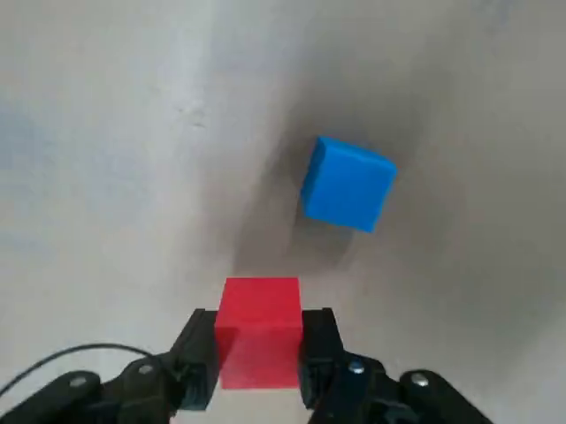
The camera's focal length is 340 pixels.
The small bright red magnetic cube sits 0.124 m from the camera.
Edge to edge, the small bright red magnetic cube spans 0.031 m.
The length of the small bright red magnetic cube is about 0.044 m.
